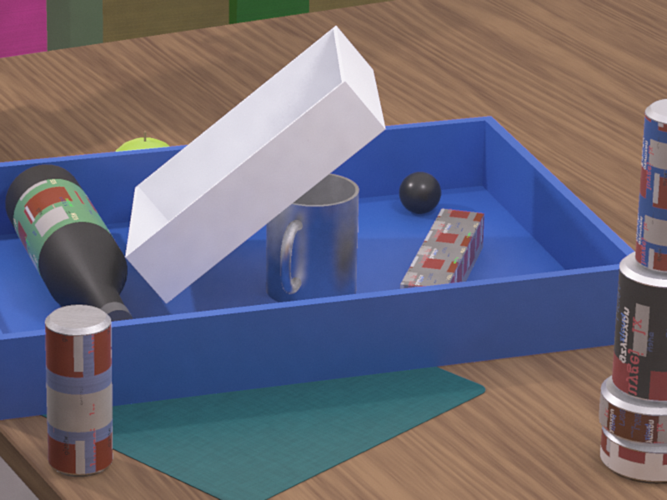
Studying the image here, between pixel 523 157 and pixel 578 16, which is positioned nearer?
pixel 523 157

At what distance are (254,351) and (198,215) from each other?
0.137 metres

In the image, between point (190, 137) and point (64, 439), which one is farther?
point (190, 137)

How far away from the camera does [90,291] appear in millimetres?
2470

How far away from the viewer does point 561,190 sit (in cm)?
265.4

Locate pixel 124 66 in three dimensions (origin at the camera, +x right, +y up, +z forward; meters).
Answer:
(-0.241, 0.212, 3.185)

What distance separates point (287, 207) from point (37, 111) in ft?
1.955

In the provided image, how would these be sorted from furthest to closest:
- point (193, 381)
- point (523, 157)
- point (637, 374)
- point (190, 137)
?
point (190, 137)
point (523, 157)
point (193, 381)
point (637, 374)

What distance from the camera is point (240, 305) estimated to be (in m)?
2.566

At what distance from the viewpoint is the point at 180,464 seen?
2.278 metres

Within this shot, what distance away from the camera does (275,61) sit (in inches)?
126.46

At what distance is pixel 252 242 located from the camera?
2.703 metres

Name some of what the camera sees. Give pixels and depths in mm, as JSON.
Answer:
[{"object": "box", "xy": [448, 250], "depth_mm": 2601}, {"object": "bin", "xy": [261, 172], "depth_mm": 2434}]

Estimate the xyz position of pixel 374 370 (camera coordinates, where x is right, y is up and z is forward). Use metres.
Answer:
(0.037, -0.107, 2.442)

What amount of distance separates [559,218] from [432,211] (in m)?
0.176

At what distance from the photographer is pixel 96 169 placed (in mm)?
2713

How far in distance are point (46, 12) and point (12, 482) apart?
75.6cm

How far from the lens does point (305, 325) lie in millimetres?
2403
